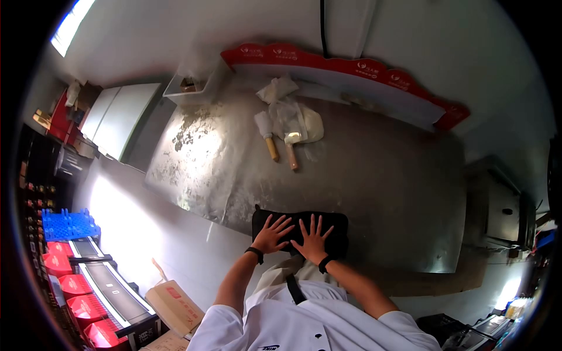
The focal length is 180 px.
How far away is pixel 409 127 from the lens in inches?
29.47

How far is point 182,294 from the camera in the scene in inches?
47.72

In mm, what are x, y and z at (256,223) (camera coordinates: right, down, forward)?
(-123, 170, 678)

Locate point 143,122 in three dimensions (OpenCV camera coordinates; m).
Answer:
(-1.008, -0.401, 0.897)

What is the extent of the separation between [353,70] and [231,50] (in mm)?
605

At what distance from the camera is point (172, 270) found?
151.1 centimetres

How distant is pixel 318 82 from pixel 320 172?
472 mm

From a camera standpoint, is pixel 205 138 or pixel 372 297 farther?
pixel 205 138

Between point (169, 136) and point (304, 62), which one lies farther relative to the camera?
point (169, 136)

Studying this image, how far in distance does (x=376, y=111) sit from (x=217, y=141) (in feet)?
2.576

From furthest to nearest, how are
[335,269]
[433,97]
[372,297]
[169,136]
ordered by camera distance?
1. [169,136]
2. [433,97]
3. [335,269]
4. [372,297]

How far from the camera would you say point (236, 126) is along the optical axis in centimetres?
78.4

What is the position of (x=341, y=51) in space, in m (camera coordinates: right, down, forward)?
(0.232, -0.561, 0.611)

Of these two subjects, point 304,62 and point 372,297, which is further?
point 304,62

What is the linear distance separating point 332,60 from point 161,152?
38.34 inches

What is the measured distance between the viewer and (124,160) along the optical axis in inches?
33.29

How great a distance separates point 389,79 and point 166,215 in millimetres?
2125

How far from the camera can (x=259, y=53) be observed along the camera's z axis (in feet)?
2.244

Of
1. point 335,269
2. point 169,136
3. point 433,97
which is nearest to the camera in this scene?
point 335,269

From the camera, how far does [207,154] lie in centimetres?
76.6

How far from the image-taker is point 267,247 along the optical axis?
590mm

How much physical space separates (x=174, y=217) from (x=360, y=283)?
2.003 metres

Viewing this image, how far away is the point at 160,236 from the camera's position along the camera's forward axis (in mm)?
1363
